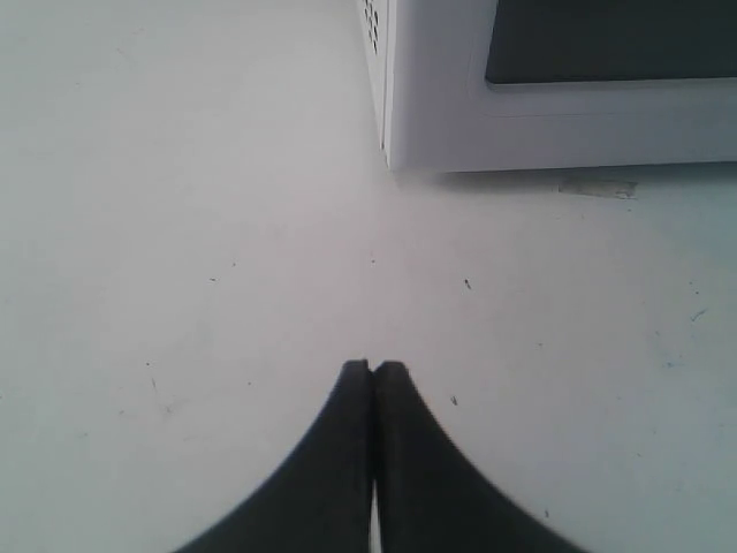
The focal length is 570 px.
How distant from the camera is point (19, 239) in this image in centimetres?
34.0

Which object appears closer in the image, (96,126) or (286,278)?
(286,278)

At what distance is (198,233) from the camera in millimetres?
348

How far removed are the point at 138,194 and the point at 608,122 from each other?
0.299 metres

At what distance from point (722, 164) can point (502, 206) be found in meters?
0.173

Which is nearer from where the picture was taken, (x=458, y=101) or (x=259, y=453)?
(x=259, y=453)

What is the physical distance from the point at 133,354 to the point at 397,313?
133 mm

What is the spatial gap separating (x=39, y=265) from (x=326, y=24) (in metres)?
0.406

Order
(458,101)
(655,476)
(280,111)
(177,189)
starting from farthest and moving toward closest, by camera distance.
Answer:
(280,111) → (177,189) → (458,101) → (655,476)

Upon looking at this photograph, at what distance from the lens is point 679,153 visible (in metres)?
0.364

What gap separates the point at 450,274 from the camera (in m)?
0.323

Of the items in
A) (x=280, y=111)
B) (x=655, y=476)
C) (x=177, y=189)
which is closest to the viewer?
(x=655, y=476)

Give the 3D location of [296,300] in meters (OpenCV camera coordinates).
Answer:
(-0.038, 0.027, 0.306)

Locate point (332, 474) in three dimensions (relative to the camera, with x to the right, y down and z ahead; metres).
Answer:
(-0.005, 0.030, 0.076)

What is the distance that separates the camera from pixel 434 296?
0.309 meters

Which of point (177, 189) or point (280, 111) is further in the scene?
point (280, 111)

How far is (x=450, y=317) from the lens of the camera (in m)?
0.298

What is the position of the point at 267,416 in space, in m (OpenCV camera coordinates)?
(-0.044, 0.073, 0.252)

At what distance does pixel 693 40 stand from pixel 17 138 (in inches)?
17.76

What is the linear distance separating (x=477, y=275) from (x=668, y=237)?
12.6 cm

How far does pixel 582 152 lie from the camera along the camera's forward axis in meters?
0.353

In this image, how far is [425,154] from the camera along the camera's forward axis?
0.340 meters

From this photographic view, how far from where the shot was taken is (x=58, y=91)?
483mm
